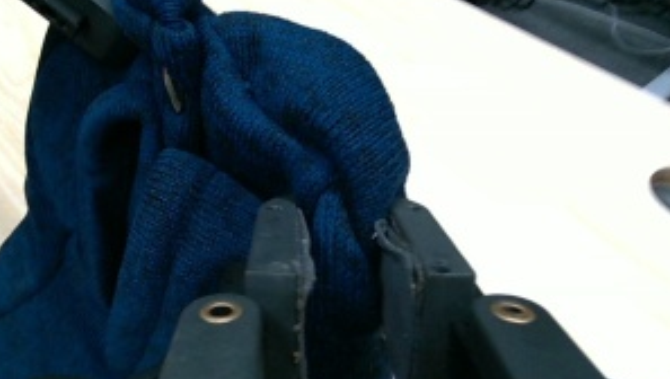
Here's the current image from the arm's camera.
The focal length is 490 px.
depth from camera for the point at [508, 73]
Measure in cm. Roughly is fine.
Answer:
40cm
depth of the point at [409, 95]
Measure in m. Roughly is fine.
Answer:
0.37m
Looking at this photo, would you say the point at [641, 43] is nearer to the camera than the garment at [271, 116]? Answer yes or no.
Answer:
No
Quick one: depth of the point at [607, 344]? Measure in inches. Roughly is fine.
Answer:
10in
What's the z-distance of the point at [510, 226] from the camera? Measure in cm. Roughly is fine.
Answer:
30cm
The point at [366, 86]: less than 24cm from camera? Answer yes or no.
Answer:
Yes
